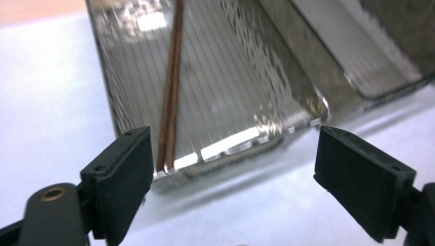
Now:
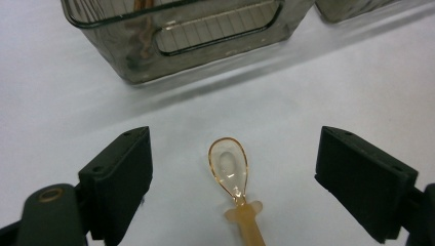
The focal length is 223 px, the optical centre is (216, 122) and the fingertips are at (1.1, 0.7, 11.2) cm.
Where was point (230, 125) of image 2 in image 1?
[242, 228]
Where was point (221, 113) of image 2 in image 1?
[234, 216]
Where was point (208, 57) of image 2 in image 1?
[222, 166]
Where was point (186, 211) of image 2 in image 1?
out of view
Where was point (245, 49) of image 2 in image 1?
[252, 156]
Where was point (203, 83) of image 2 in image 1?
[218, 188]
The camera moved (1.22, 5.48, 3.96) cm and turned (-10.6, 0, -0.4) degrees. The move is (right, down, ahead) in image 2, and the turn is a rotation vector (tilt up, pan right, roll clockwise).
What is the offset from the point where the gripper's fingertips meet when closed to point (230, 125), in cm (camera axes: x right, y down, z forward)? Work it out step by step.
Same point in image 1: (242, 228)
Lens distortion: small
With the camera's turn undone = (242, 228) rotated by (10.6, 0, 0.4) degrees = (240, 181)
Shift in y = 181 − 125 = 56 px
Pixels from centre = 181 − 122 = 59 px
Depth = (focal length × move down − pixels from centre × move ahead) / shift = (223 × 5.48 − 59 × 3.96) / 56 = (1222.04 − 233.64) / 56 = 988.4 / 56 = 17.6 cm
Right of the camera = (x − centre x) × depth / focal length = (230 − 216) × 17.6 / 223 = 1.1 cm
Down from the camera = (y − centre y) × depth / focal length = (125 − 122) × 17.6 / 223 = 0.2 cm
From the fingertips = (right, down, depth) − fingertips = (1.1, 0.2, 17.6) − (1.1, 0.7, 11.2) = (0.0, -0.5, 6.4) cm
Between the fingers? no
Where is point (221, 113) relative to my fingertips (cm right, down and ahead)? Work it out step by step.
Same point in image 1: (234, 216)
Lens distortion: small
With the camera's turn undone = (234, 216) rotated by (10.6, 0, 0.4) degrees = (232, 171)
Shift in y = 171 − 113 = 58 px
Pixels from centre = 171 − 122 = 49 px
Depth = (focal length × move down − pixels from centre × move ahead) / shift = (223 × 5.48 − 49 × 3.96) / 58 = (1222.04 − 194.04) / 58 = 1028 / 58 = 17.7 cm
Right of the camera = (x − centre x) × depth / focal length = (221 − 216) × 17.7 / 223 = 0.4 cm
Down from the camera = (y − centre y) × depth / focal length = (113 − 122) × 17.7 / 223 = -0.7 cm
From the fingertips = (right, down, depth) − fingertips = (0.4, -0.7, 17.7) − (1.1, 0.7, 11.2) = (-0.7, -1.4, 6.5) cm
Between the fingers? no
